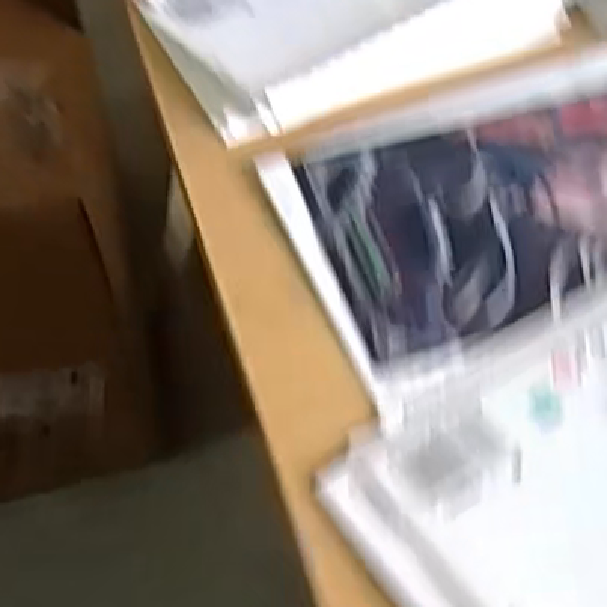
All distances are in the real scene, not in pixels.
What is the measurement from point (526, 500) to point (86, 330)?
659mm

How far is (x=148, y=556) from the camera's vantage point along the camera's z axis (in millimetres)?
1025

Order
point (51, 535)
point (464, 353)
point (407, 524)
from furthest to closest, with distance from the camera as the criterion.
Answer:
point (51, 535) → point (464, 353) → point (407, 524)

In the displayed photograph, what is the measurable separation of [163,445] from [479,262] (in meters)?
0.89

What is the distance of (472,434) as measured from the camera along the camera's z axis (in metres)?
0.32

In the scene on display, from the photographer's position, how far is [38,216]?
32.15 inches

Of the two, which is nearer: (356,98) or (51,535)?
(356,98)

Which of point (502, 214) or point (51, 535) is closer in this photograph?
point (502, 214)

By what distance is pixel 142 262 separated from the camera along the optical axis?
1.13 meters

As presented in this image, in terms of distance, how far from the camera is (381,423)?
33.6 cm

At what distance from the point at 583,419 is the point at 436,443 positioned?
0.165 ft

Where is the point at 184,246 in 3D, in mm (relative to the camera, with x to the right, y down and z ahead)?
(-134, -66, 1105)

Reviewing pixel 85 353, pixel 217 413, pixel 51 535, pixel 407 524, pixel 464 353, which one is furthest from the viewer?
pixel 217 413

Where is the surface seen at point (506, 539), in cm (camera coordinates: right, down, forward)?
(6.1, 7.0, 30.1)

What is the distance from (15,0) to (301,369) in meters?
0.97

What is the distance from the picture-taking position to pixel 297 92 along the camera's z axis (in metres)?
0.40

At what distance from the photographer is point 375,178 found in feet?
1.32

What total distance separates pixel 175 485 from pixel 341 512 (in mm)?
775

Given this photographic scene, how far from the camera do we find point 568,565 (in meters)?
0.29

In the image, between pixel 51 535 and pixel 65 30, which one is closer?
pixel 51 535

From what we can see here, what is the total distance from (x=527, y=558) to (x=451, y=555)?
0.02 m

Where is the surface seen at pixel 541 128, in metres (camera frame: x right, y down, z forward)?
(0.104, -0.076, 0.418)

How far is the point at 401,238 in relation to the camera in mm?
383
